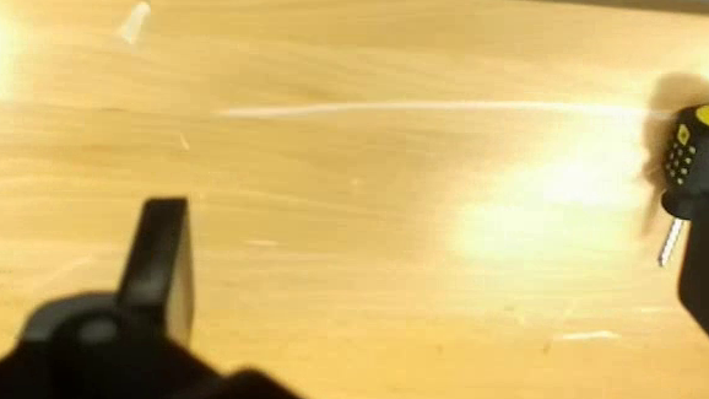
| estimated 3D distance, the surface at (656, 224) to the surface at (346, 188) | 17.6 cm |
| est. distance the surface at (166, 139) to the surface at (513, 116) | 17.9 cm |
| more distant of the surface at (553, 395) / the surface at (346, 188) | the surface at (553, 395) |
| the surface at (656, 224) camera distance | 51.2 cm |
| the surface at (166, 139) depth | 46.0 cm |
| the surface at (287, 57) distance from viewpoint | 44.4 cm |
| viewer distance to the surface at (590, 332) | 55.4 cm |
